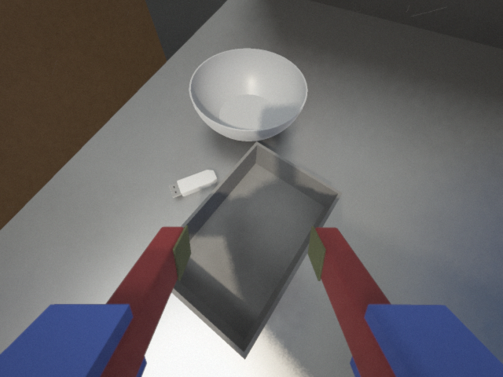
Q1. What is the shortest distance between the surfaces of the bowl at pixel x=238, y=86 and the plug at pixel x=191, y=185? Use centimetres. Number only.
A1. 3.8

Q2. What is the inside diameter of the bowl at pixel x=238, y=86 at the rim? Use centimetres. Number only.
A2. 12.3

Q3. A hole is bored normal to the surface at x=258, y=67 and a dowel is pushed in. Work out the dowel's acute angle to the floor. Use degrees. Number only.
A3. 26

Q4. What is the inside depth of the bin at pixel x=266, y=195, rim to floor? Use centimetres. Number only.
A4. 3.4

